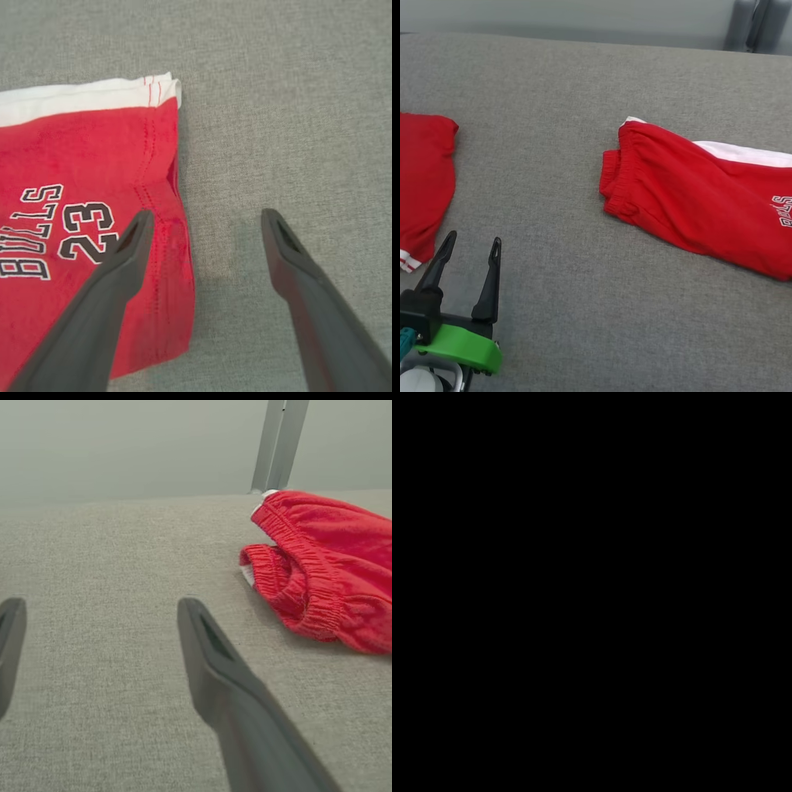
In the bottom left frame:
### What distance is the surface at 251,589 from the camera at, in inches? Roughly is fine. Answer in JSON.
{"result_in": 12}

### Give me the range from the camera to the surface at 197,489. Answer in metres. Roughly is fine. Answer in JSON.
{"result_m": 0.79}

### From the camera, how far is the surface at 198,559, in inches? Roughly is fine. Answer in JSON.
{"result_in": 13}

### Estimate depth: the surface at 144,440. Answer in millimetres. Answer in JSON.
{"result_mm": 703}

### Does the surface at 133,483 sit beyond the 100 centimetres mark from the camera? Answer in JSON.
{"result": false}

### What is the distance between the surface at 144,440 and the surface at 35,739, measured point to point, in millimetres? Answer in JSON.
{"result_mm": 634}

